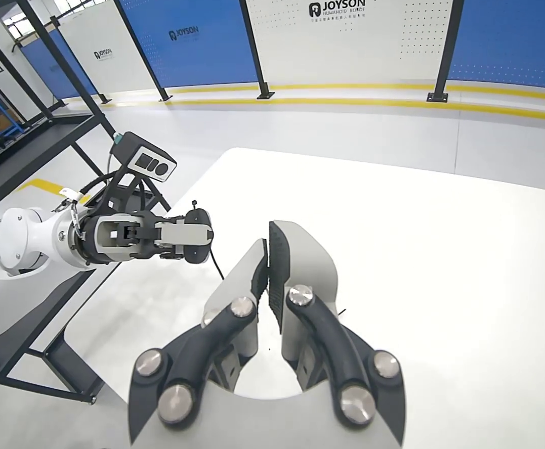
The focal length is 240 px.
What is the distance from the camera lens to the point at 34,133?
72.9 cm

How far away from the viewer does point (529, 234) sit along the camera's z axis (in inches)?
13.85

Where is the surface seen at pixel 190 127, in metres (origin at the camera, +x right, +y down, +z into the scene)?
(-0.687, -0.802, 2.024)

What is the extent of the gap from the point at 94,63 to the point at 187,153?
157.1 centimetres

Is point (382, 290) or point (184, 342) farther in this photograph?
point (382, 290)

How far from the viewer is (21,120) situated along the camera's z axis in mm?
2120

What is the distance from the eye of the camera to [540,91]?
137.2 cm

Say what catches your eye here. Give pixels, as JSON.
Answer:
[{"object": "tie", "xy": [216, 266]}]

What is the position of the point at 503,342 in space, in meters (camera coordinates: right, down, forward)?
(0.284, 0.146, 0.277)

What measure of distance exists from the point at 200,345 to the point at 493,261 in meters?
0.442

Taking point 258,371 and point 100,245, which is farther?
point 258,371

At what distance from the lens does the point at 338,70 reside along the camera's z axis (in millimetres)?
1590

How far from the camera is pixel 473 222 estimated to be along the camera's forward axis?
38.9cm

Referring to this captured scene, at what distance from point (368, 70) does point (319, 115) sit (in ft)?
1.382

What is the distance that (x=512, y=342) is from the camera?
27.4 centimetres

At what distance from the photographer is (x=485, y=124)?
1424 mm

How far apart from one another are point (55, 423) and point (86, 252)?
1006mm

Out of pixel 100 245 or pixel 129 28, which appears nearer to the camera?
pixel 100 245
